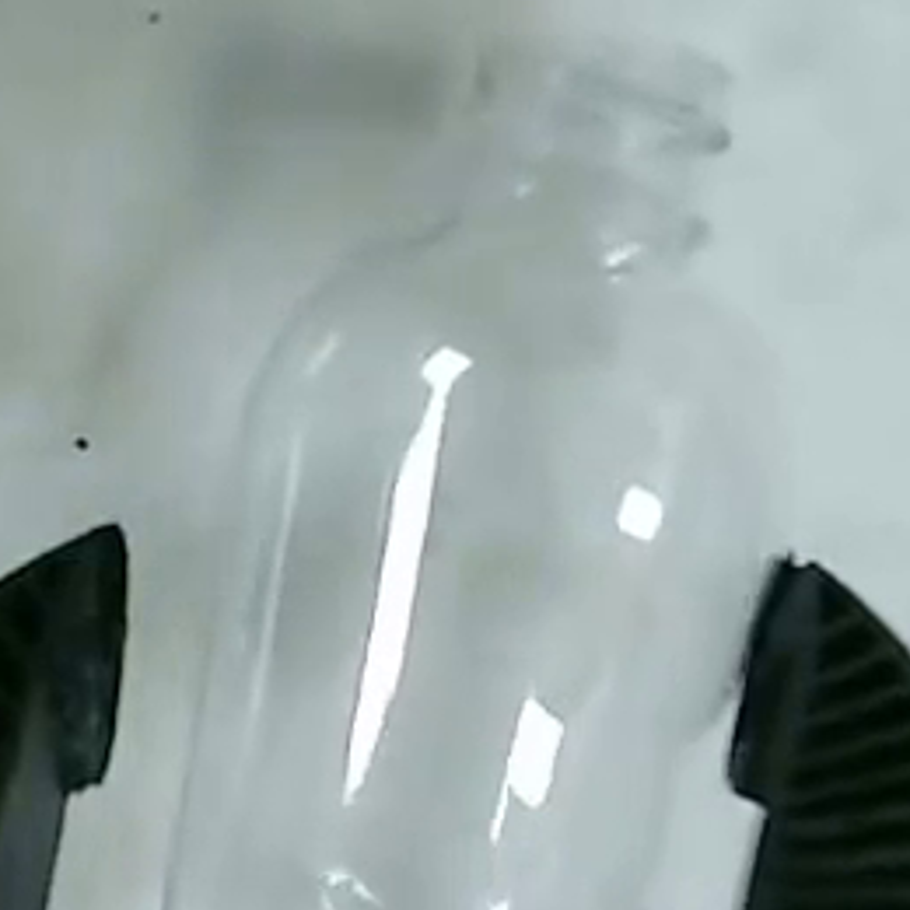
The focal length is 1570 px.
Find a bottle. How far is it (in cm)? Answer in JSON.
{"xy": [502, 523], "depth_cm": 14.7}
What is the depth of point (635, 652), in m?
0.154
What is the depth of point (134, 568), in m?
0.145
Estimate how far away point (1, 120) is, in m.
0.129
